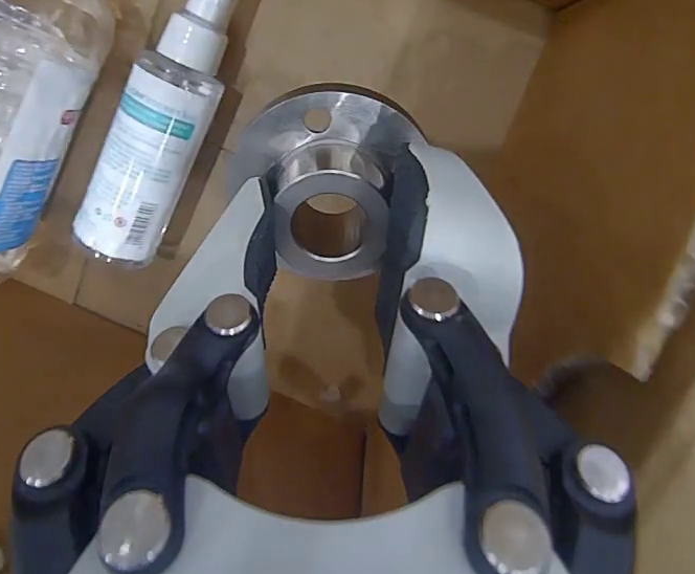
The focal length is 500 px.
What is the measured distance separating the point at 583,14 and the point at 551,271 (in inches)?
3.92

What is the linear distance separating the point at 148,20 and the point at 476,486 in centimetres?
23.4

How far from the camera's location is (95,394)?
9.17 inches

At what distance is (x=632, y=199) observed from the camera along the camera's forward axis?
107 millimetres

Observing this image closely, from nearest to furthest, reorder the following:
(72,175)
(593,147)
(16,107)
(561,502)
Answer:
(561,502) → (593,147) → (16,107) → (72,175)

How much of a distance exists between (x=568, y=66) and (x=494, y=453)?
0.148 meters

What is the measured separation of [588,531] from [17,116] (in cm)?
24.0

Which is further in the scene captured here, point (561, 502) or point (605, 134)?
point (605, 134)

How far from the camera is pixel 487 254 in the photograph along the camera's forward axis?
9.7 cm

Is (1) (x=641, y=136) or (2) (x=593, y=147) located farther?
(2) (x=593, y=147)

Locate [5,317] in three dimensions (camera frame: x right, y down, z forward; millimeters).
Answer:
(-167, 16, 245)

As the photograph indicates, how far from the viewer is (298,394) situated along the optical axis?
0.895 ft

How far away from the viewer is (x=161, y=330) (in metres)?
0.089

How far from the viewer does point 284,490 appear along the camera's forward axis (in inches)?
9.24

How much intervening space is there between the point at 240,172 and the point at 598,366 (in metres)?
0.099

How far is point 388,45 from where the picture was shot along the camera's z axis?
0.686 ft

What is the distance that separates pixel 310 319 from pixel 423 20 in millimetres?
152

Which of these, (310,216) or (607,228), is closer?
(607,228)

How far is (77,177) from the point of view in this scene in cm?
24.5

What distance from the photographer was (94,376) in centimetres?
24.0

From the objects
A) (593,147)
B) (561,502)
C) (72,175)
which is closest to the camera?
(561,502)

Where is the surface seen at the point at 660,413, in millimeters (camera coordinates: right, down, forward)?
(55, 22, 92)

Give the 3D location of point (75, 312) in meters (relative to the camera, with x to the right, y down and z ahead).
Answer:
(-0.145, 0.014, 0.269)
